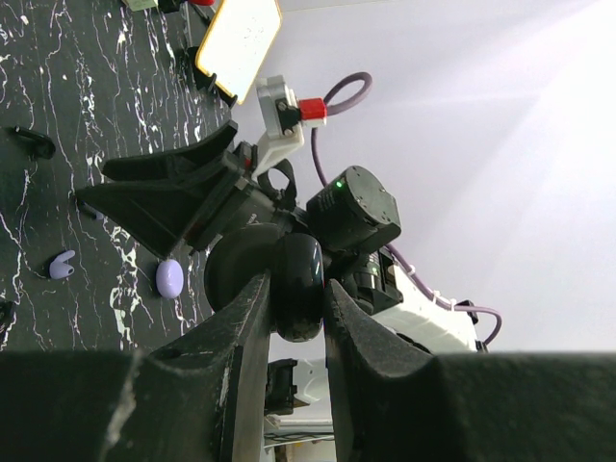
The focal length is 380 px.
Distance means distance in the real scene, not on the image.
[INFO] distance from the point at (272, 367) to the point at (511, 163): 68.5 cm.
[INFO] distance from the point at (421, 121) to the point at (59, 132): 75.5 cm.
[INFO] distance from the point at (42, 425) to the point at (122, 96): 46.2 cm.
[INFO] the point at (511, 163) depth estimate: 85.0 cm.
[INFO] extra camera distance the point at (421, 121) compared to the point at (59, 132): 55.3 cm.
